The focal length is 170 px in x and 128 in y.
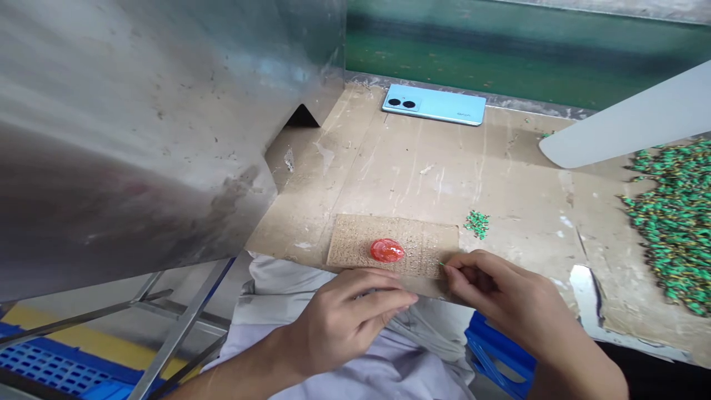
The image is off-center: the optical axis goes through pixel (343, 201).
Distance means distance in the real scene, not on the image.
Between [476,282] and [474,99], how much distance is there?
364 mm

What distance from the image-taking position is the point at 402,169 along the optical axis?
260 mm

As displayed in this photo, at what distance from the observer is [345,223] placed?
22.9 centimetres

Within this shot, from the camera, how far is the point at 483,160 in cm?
26.5

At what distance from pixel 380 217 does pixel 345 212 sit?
4.9 centimetres

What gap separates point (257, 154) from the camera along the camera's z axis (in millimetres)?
171

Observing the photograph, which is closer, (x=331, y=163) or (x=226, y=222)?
(x=226, y=222)

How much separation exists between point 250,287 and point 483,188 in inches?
18.43

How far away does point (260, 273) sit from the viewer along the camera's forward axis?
1.048 feet

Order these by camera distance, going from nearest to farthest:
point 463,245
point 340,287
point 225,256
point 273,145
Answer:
point 340,287
point 225,256
point 463,245
point 273,145

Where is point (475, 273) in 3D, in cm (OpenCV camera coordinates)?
(15.2, 11.0, 20.0)

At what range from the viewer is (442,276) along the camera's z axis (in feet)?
0.692

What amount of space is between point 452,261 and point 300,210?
0.205 m

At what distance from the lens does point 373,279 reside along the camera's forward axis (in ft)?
0.563

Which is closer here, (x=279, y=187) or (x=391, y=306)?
(x=391, y=306)

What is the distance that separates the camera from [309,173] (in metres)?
0.258

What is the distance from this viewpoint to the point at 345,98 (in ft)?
0.991

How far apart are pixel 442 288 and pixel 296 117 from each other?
15.01 inches

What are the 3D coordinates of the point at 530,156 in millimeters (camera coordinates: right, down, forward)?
(288, -93, 267)

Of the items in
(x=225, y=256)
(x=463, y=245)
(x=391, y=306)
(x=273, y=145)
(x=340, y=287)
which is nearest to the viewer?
(x=391, y=306)

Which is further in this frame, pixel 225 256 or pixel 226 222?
pixel 225 256

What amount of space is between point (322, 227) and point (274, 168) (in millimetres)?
137

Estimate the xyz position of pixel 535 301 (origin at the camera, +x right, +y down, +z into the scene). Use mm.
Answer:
(158, 109, 142)
